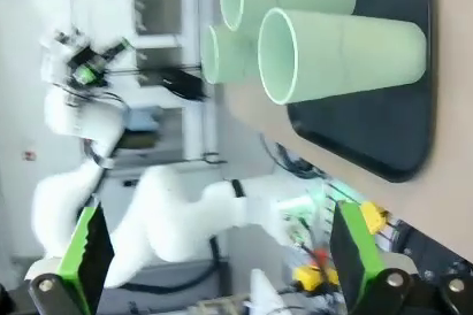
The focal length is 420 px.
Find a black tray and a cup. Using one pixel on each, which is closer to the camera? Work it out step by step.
Black tray: at (379, 130), depth ≈ 47.8 cm
Cup: at (315, 55), depth ≈ 34.0 cm
Compare the depths: 34.0 < 47.8
Answer: cup
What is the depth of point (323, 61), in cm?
34.4
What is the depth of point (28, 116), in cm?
393.3
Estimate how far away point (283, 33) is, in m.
0.407
